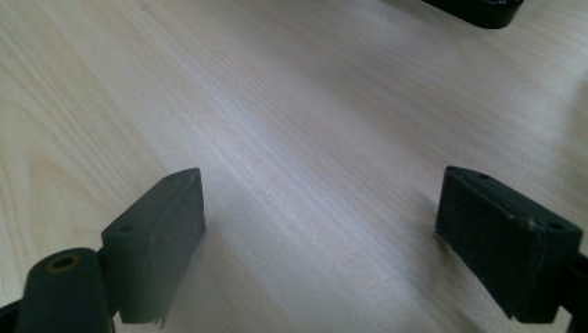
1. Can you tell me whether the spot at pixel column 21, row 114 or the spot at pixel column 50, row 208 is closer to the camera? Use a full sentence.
Of the spot at pixel column 21, row 114 and the spot at pixel column 50, row 208, nearest the camera position is the spot at pixel column 50, row 208.
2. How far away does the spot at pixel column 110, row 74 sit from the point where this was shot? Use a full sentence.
The spot at pixel column 110, row 74 lies at roughly 140 mm from the camera.
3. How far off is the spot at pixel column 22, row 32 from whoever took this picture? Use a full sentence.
From where the picture was taken, the spot at pixel column 22, row 32 is about 155 mm away.
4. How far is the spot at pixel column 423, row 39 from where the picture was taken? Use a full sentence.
The range from the camera to the spot at pixel column 423, row 39 is 147 mm.
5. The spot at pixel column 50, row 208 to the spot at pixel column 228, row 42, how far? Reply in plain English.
Straight-line distance, the spot at pixel column 50, row 208 to the spot at pixel column 228, row 42: 103 mm.
